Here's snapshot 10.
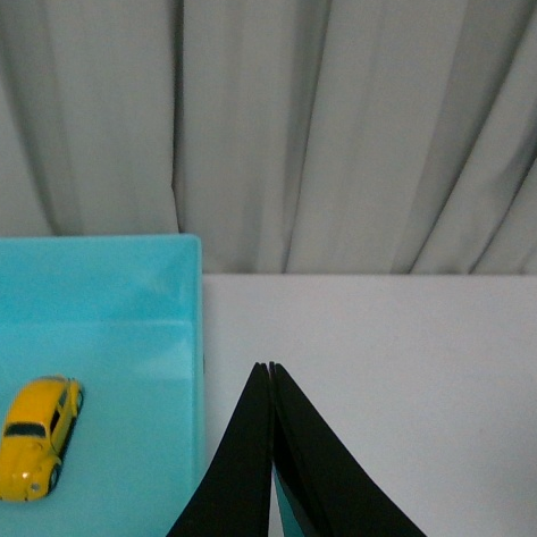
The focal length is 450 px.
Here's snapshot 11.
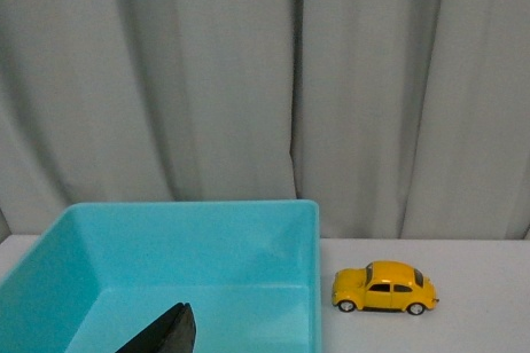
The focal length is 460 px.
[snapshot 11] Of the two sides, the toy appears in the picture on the right.
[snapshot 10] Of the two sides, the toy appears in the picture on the left.
